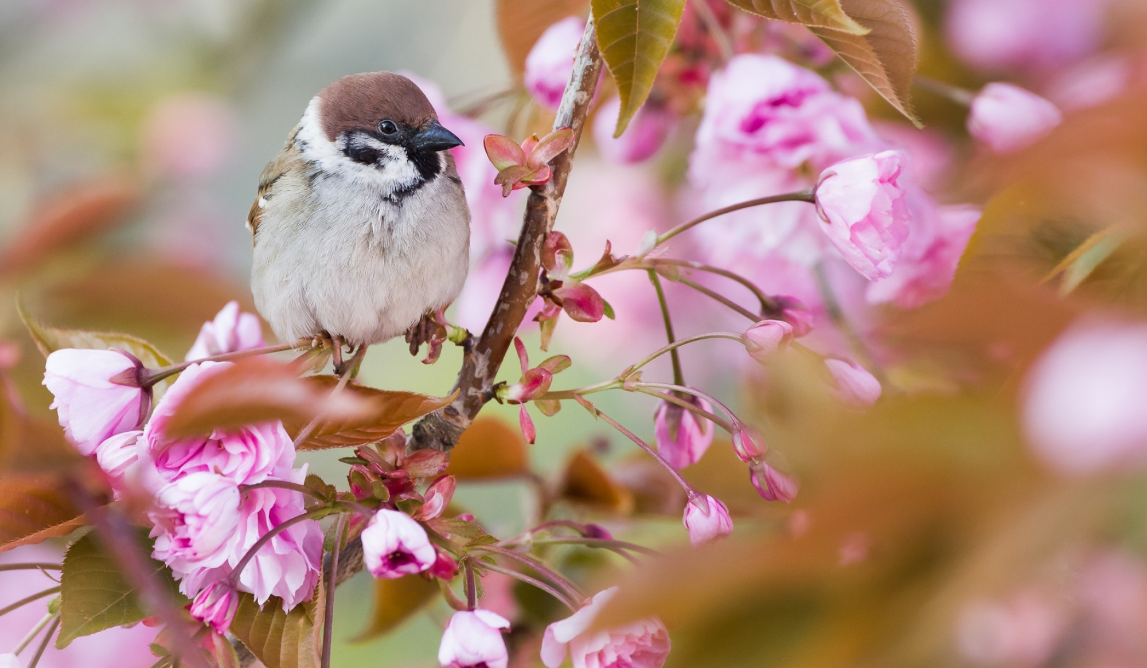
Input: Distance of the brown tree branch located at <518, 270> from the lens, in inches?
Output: Roughly 13.3 in.
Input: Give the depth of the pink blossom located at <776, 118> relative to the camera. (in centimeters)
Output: Roughly 39.5 cm.
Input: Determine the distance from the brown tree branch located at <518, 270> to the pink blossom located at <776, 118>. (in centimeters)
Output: Roughly 10.7 cm.
